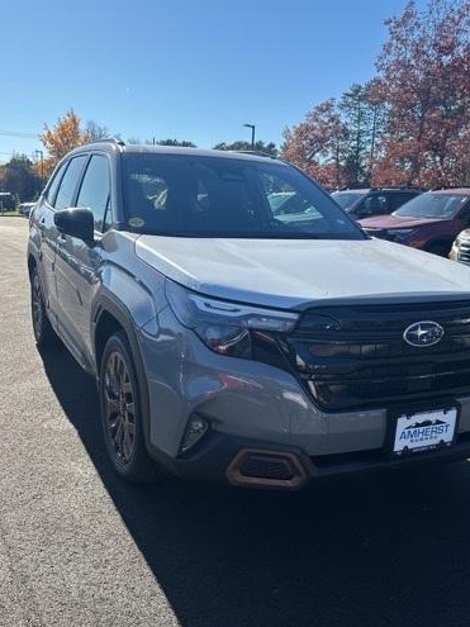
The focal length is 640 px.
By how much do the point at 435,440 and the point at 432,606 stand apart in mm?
687

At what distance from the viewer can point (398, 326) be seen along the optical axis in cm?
268

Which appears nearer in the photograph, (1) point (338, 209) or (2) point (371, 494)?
(2) point (371, 494)

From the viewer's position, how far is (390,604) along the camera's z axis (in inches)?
99.7

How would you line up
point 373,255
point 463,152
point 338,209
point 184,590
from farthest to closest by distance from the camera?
1. point 463,152
2. point 338,209
3. point 373,255
4. point 184,590

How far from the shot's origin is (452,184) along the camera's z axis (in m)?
22.5

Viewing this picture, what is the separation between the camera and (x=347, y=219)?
4.41 m

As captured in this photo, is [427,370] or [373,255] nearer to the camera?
[427,370]

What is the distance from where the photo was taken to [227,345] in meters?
2.59

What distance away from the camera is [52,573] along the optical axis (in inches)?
105

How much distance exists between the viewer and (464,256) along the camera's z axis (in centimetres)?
973

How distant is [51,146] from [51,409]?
53721mm

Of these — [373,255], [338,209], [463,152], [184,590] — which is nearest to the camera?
[184,590]

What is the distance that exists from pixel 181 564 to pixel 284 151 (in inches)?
1950

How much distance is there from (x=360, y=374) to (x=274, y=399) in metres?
0.39

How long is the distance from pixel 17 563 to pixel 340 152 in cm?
4832

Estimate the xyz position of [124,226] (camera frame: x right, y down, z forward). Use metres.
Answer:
(-0.63, -0.50, 3.65)

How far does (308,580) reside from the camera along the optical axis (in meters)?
2.68

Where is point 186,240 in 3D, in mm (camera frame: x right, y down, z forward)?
(-261, -397, 3466)

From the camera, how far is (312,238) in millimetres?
3903

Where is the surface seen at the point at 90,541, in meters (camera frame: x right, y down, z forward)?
(-0.68, 1.07, 2.93)

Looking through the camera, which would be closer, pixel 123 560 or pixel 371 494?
pixel 123 560

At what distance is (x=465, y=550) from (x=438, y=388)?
0.81 metres
